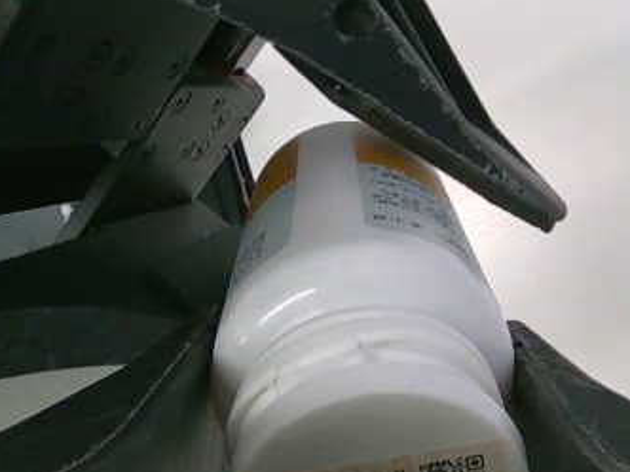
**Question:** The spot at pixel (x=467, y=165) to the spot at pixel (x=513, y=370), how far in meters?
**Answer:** 0.053 m.

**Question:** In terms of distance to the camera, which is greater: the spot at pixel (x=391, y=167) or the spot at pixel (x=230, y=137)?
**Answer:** The spot at pixel (x=230, y=137).

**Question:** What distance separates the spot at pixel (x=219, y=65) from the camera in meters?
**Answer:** 0.179 m.

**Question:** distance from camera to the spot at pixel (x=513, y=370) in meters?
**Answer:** 0.117 m.

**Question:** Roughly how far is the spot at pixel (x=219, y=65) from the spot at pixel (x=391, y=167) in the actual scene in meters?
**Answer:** 0.056 m.

